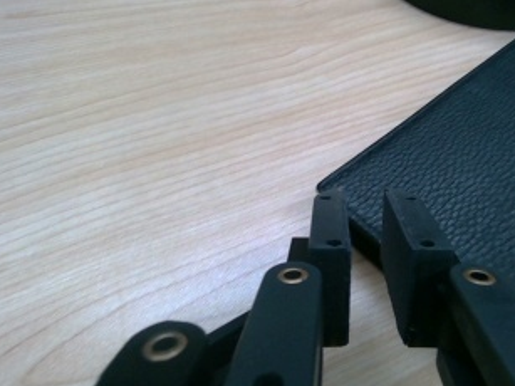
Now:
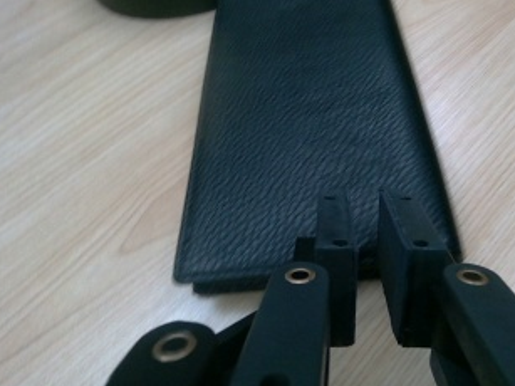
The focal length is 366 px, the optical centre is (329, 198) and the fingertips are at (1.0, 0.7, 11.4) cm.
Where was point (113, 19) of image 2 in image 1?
[405, 6]
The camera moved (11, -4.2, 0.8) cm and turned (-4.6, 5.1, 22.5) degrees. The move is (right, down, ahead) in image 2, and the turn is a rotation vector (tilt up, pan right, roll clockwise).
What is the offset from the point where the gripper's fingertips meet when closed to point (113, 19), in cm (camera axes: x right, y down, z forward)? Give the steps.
Same point in image 1: (405, 6)
Lens distortion: small
Without the rotation = (405, 6) rotated by (4.6, -5.1, -22.5) degrees = (287, -40)
Shift in x = 287 - 113 = 174 px
Pixels from centre = 287 - 329 = -42 px
Depth = (focal length · move right - pixels from centre · move ahead) / shift = (366 · 11 - (-42) · 0.8) / 174 = (4026 - (-33.6)) / 174 = 4059.6 / 174 = 23.3 cm
Right of the camera ≈ -13.9 cm
Down from the camera ≈ -11.6 cm
Offset = (right, down, depth) - fingertips = (-13.9, -11.6, 23.3) - (1.0, 0.7, 11.4) = (-14.9, -12.3, 11.9) cm
Between the fingers? no
